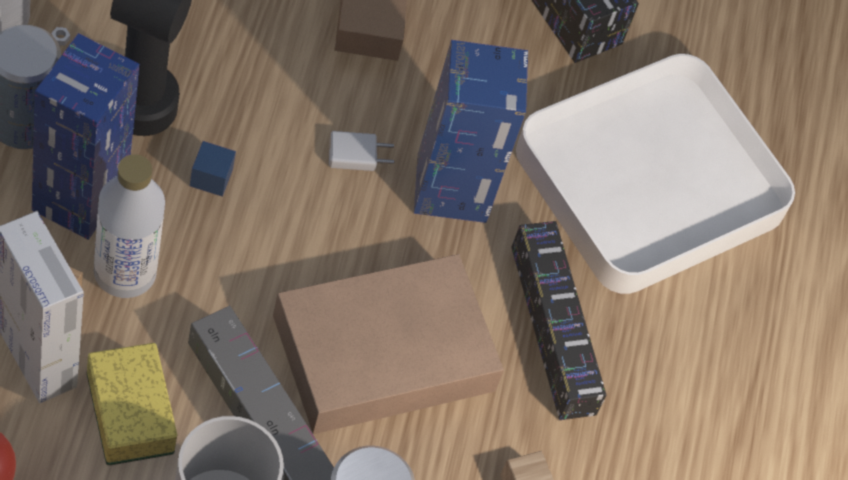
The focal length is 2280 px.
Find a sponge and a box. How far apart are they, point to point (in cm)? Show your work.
Sponge: pixel (131, 404), depth ≈ 204.5 cm
Box: pixel (386, 343), depth ≈ 211.2 cm
Difference in the image plane ≈ 23.4 cm
Depth difference = 211.2 - 204.5 = 6.7 cm
Distance = √(difference in the image plane² + depth difference²) = √(23.4² + 6.7²) = 24.3 cm
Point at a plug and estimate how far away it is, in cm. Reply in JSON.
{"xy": [355, 151], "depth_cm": 225.1}
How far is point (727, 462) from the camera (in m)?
2.158
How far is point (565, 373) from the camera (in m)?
2.128
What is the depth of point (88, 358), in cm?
206.4
